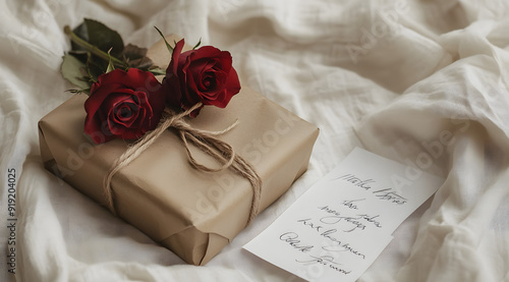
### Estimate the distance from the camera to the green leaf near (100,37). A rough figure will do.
I'd say 85 centimetres.

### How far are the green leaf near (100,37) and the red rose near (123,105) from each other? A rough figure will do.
Around 17 centimetres.

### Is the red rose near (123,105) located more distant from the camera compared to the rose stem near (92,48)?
no

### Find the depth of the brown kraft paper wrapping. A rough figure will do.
71 centimetres.

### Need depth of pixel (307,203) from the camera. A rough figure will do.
Around 77 centimetres.

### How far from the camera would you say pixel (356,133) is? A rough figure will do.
About 83 centimetres from the camera.

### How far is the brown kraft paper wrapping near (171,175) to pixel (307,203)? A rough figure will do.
12 centimetres or so.

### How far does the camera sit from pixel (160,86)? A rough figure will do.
That's 73 centimetres.

